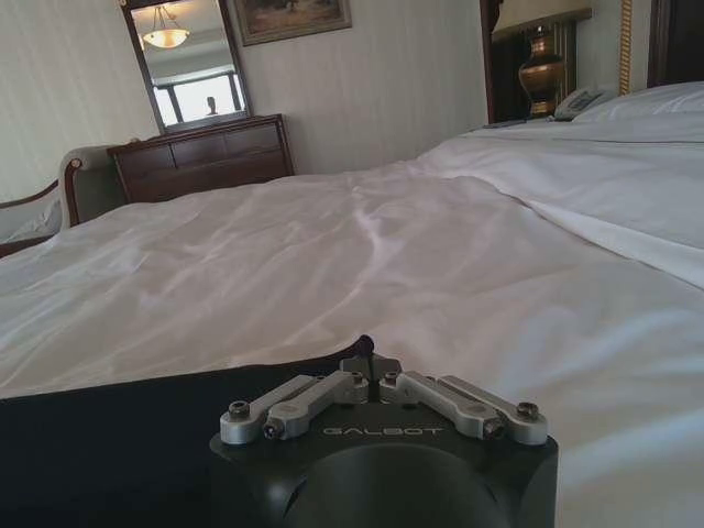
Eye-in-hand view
> I need to know which of the spot at (32, 221) and the spot at (45, 385) is farther from the camera.
The spot at (32, 221).
> I need the actual distance from the spot at (141, 375) to the spot at (32, 221), not the on-screen one.
3.05 m.
> Need the closer of the spot at (55, 219) and the spot at (141, 375) to the camera.
The spot at (141, 375).
> In this picture, how far from the camera is the spot at (517, 114)?
3.12 m.
